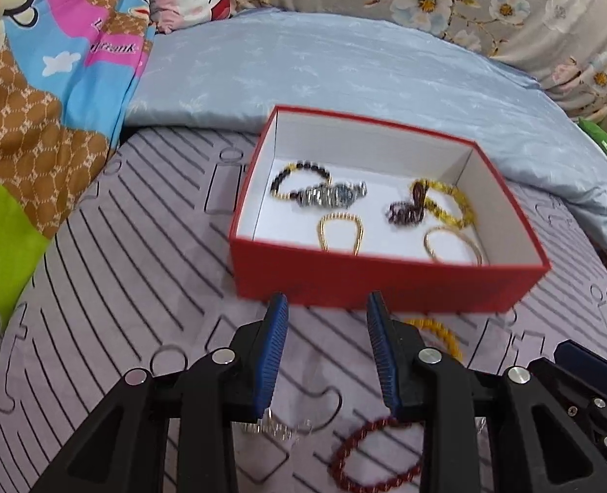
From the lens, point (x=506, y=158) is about 34 centimeters away.
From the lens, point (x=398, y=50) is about 68 centimeters away.
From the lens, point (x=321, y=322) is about 21 centimeters away.
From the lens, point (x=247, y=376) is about 8 centimeters away.
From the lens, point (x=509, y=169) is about 35 centimeters away.
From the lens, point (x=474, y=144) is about 29 centimeters away.
